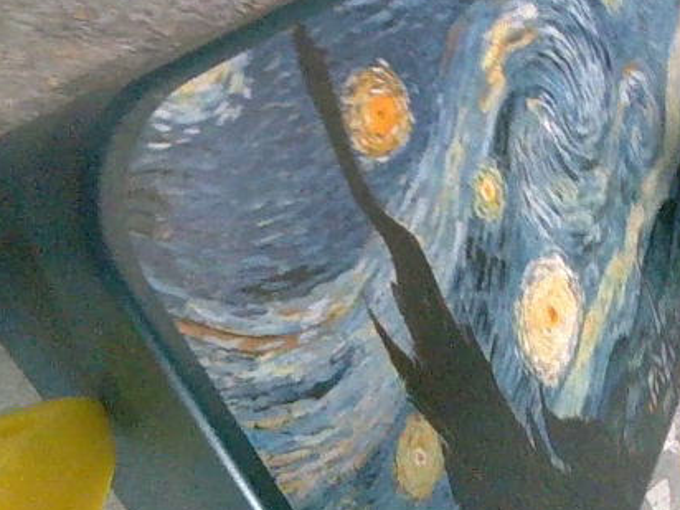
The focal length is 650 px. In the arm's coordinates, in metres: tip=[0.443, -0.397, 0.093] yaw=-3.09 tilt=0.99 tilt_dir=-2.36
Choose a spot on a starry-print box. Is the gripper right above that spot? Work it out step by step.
Starry-print box: at (373, 264)
Where the gripper would land: (396, 434)
Gap right in the image ≈ -0.012 m
Gap up in the image ≈ 0.024 m
Image right, in the arm's axes = (cos(yaw), sin(yaw)) = (cos(-3.09), sin(-3.09)) = (-0.999, -0.052)
Image up, in the arm's axes = (-sin(yaw), cos(yaw)) = (0.052, -0.999)
Move = gap right × image right + gap up × image up = -0.012 × (-0.999, -0.052) + 0.024 × (0.052, -0.999) = (0.013, -0.023) m
New position = tip + move = (0.443, -0.397) + (0.013, -0.023) = (0.456, -0.420) m
Distance to move = √(0.013² + (-0.023)²) = 0.026 m
Lined up (within 0.02 m)? 0.026 ≥ 0.02, so no
